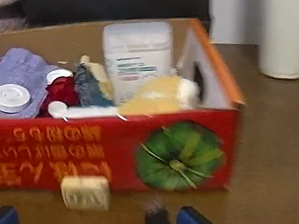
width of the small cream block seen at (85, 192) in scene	3.4 cm
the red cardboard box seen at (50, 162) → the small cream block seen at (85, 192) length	3.2 cm
